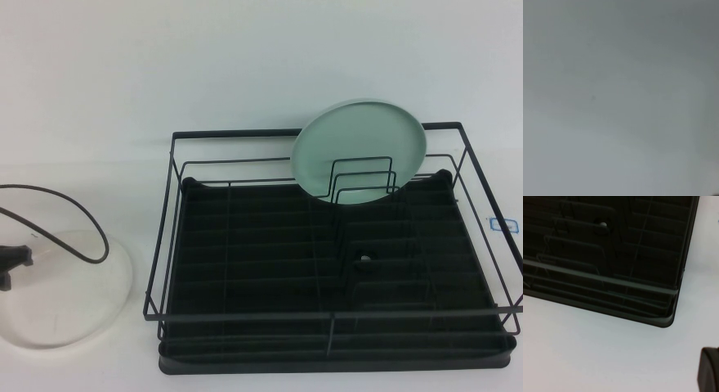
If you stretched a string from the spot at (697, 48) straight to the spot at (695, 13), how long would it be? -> 1.0cm
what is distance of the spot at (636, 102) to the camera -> 15.7cm
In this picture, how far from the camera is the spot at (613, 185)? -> 15.6cm
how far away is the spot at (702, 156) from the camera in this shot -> 15.9cm
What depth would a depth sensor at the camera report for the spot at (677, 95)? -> 15.9cm
